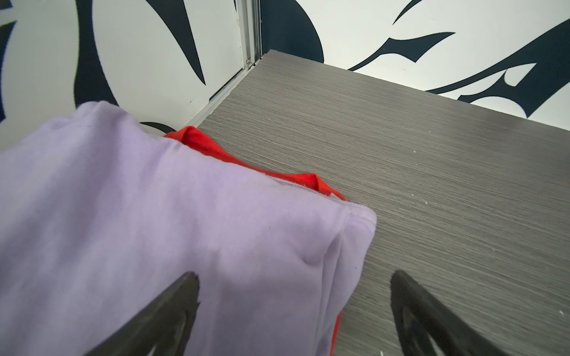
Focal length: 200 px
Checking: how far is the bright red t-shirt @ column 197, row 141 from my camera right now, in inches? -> 9.0 inches
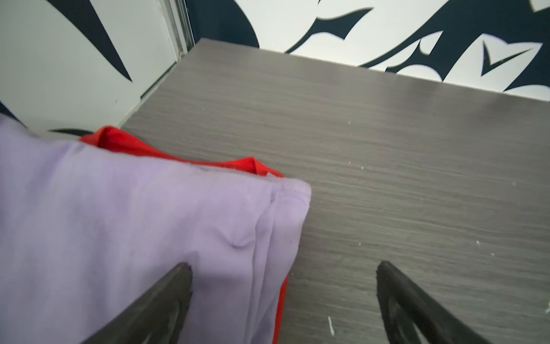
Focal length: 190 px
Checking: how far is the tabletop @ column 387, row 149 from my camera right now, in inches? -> 9.7 inches
